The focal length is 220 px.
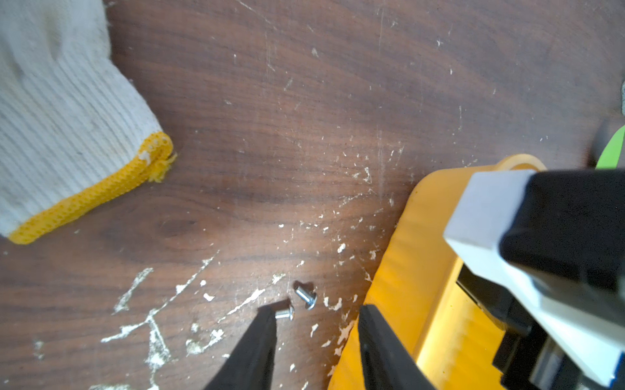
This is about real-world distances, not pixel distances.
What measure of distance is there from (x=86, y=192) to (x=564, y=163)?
1.618ft

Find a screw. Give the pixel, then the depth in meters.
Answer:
(284, 314), 0.150 meters

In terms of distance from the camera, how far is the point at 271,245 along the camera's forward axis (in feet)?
0.473

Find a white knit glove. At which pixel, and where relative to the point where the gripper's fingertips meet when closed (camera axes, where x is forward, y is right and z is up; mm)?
(68, 128), offset (-1, -106, 76)

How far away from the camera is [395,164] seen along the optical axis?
18.0 centimetres

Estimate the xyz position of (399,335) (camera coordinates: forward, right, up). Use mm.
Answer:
(132, 51, -81)

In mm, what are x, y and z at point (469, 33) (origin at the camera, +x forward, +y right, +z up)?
(201, 142, 137)

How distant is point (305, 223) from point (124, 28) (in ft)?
0.445

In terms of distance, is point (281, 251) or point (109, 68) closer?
point (109, 68)

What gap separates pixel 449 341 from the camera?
0.225 meters

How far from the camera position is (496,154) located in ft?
0.769

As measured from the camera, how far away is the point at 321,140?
15.1 cm

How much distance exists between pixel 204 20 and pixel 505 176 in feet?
0.500

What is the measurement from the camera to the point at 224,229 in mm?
131

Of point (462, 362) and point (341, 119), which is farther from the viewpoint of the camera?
point (462, 362)

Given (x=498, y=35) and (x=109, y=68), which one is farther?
(x=498, y=35)

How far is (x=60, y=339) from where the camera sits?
10.6 centimetres

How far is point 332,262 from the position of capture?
16.4 cm

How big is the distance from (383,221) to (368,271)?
40 mm
